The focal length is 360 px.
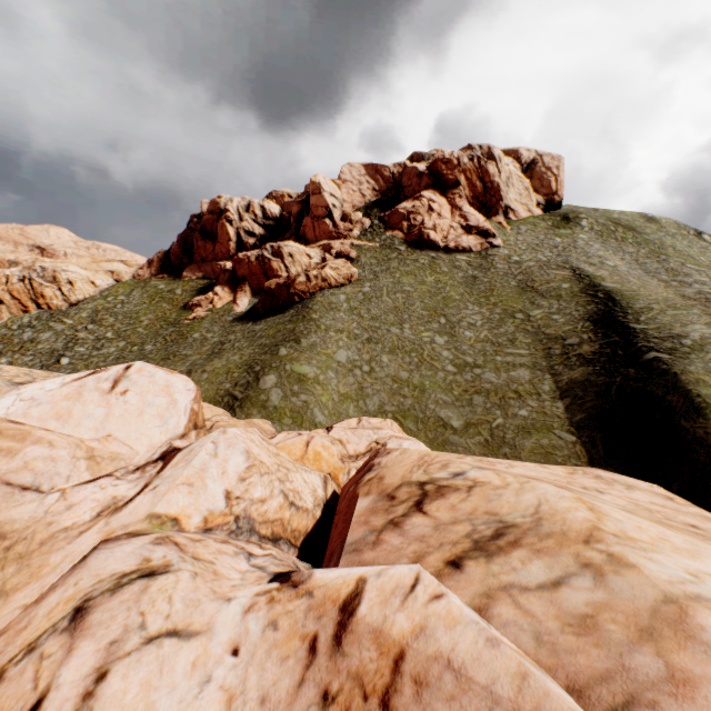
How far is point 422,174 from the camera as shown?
51.7 m

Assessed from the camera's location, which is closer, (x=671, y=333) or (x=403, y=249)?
(x=671, y=333)

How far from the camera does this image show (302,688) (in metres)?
3.90

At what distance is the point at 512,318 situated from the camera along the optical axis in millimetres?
33062

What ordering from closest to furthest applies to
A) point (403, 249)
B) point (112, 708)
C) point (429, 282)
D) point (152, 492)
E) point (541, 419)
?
1. point (112, 708)
2. point (152, 492)
3. point (541, 419)
4. point (429, 282)
5. point (403, 249)

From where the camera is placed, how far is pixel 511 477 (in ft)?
24.2

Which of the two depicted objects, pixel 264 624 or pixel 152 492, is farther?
pixel 152 492

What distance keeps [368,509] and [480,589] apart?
3.36 metres

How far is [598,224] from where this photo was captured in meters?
51.8

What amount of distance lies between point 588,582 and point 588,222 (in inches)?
2397

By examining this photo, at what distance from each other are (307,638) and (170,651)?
1.65 meters

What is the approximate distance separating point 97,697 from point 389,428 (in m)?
19.1

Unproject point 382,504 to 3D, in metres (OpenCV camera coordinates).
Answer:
(0.61, 3.32, 7.90)

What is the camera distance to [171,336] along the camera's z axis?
124ft

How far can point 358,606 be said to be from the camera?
446 centimetres

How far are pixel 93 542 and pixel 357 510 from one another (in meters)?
5.13

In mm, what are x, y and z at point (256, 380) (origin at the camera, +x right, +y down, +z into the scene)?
(-7241, 1820, 25891)

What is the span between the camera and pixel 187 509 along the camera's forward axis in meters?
7.36

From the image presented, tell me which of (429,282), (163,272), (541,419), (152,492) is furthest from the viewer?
(163,272)

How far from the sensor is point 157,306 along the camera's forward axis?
45.1 m

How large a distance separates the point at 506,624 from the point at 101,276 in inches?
2509

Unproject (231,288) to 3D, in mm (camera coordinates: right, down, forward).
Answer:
(-15484, -8401, 44438)

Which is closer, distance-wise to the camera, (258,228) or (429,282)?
(429,282)
